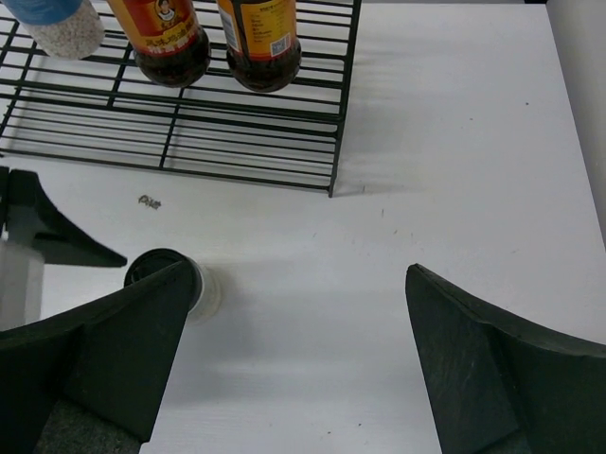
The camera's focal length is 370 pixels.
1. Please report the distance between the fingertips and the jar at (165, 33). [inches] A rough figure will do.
about 9 in
